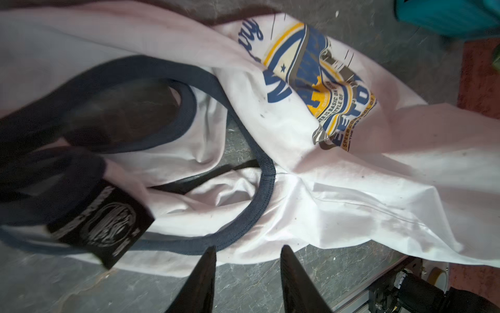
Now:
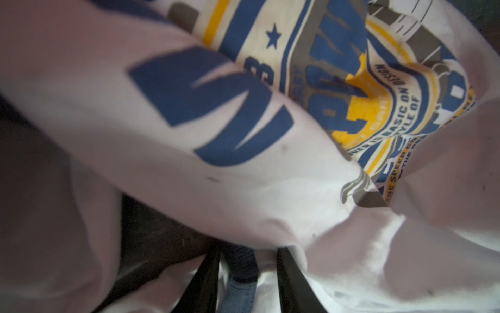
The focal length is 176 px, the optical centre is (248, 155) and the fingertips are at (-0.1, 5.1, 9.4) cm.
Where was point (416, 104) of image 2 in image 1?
[341, 97]
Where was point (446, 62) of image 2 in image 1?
[356, 81]
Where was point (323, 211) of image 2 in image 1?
[304, 144]
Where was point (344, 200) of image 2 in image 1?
[314, 143]
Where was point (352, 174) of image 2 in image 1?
[315, 125]
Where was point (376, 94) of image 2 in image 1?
[323, 91]
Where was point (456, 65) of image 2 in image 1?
[361, 83]
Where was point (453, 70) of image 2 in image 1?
[359, 84]
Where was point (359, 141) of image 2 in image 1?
[319, 113]
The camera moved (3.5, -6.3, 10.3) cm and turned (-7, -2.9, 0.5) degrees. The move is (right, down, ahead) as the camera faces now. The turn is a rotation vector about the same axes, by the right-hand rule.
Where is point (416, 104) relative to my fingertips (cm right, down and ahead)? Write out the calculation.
In image 1: (341, 97)
Lens distortion: small
Without the rotation = (341, 97) rotated by (7, 2.9, -0.5) degrees = (357, 69)
Shift in x = 357 - 416 = -59 px
Pixels from centre = 357 - 248 = 109 px
Depth = (focal length · move right - pixels from centre · move ahead) / shift = (176 · 3.5 - 109 · 10.3) / (-59) = (616 - 1122.7) / (-59) = -506.7 / (-59) = 8.6 cm
Right of the camera ≈ 8.3 cm
Down from the camera ≈ -2.3 cm
From the fingertips = (right, down, depth) - fingertips = (8.3, -2.3, 8.6) - (-0.1, 5.1, 9.4) = (8.4, -7.4, -0.8) cm
If I closed now, would that point be between the fingertips? no
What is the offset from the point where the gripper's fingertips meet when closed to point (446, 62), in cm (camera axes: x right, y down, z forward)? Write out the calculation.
In image 1: (356, 81)
Lens distortion: small
Without the rotation = (356, 81) rotated by (7, 2.9, -0.5) degrees = (375, 50)
Shift in x = 375 - 446 = -71 px
Pixels from centre = 375 - 248 = 127 px
Depth = (focal length · move right - pixels from centre · move ahead) / shift = (176 · 3.5 - 127 · 10.3) / (-71) = (616 - 1308.1) / (-71) = -692.1 / (-71) = 9.7 cm
Right of the camera ≈ 11.0 cm
Down from the camera ≈ -4.9 cm
From the fingertips = (right, down, depth) - fingertips = (11.0, -4.9, 9.7) - (-0.1, 5.1, 9.4) = (11.1, -10.0, 0.3) cm
If I closed now, would that point be between the fingertips? no
